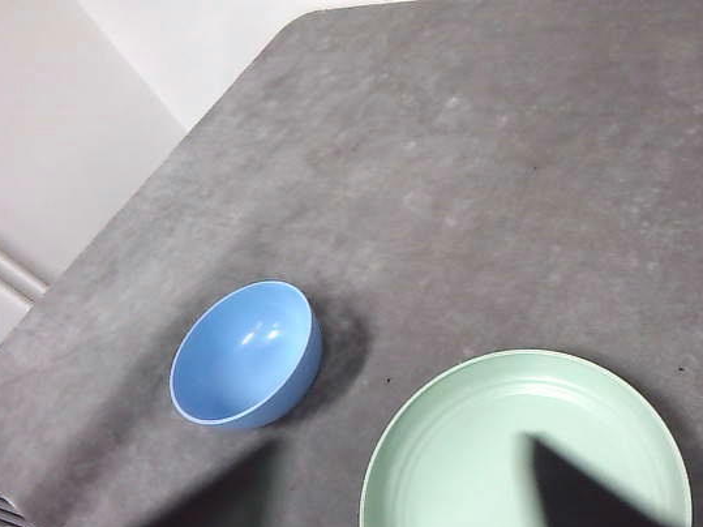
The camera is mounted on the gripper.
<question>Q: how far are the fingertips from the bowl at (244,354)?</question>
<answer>Close to 427 millimeters.</answer>
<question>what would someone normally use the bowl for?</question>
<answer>it's normally used for holding food like soup, cereal or snacks.</answer>
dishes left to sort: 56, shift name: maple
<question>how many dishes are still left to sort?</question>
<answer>there are 56 dishes left to sort.</answer>
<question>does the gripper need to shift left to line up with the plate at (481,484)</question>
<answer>Nope</answer>
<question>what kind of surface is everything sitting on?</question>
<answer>a mottled grey tabletop</answer>
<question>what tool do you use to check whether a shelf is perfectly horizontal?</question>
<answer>a spirit level</answer>
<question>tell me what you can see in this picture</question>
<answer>a blue bowl and a pale green plate sit on a grey surface, with dark gripper tips poking in at the bottom edge.</answer>
